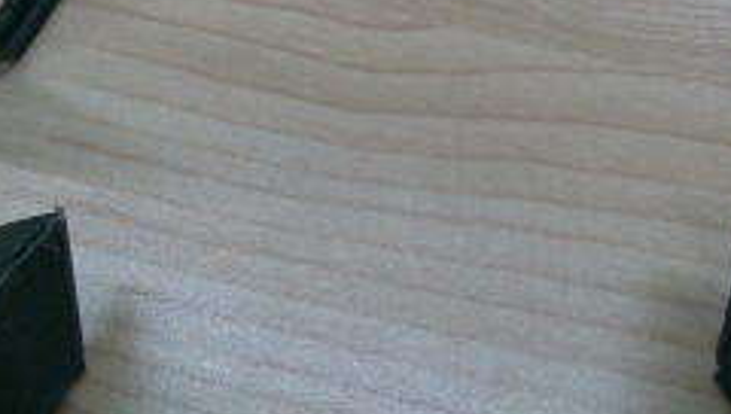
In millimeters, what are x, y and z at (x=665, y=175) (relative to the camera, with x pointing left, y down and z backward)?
(-49, -5, -111)

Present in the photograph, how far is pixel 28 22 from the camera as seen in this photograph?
118 millimetres

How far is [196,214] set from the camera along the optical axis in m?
0.106

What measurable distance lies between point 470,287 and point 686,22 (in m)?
0.069

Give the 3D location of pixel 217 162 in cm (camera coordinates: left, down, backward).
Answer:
(2.5, -0.7, -11.0)

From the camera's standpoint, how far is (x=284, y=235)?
104 millimetres

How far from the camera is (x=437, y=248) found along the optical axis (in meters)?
0.104

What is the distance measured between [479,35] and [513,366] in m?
0.061

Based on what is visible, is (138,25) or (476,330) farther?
(138,25)

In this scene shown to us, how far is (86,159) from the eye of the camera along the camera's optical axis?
10.9cm

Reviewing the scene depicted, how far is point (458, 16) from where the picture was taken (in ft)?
0.408

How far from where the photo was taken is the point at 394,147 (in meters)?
0.112

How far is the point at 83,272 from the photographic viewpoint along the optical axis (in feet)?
0.333

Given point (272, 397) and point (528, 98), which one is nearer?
point (272, 397)

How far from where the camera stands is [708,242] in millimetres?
106

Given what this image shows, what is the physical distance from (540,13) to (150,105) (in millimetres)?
74

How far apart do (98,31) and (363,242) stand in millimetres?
65

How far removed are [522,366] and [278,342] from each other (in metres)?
0.035

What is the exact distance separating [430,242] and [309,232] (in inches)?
0.76

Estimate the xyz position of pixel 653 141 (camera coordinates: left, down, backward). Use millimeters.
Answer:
(-49, -11, -113)
